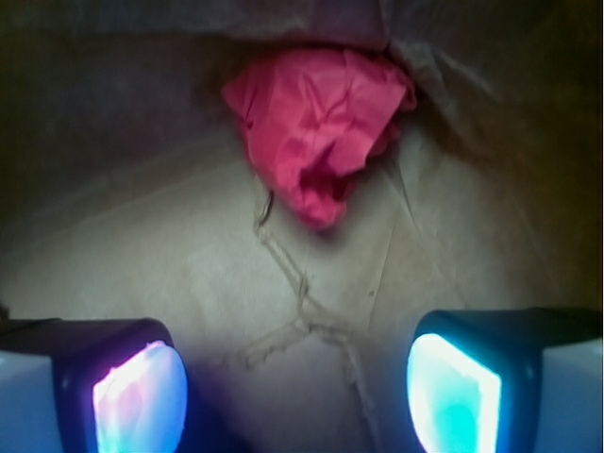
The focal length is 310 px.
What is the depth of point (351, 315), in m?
0.10
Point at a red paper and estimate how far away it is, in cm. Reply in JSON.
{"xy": [315, 110], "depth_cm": 7.5}
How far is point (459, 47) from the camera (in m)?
0.07
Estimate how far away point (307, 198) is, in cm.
7.9
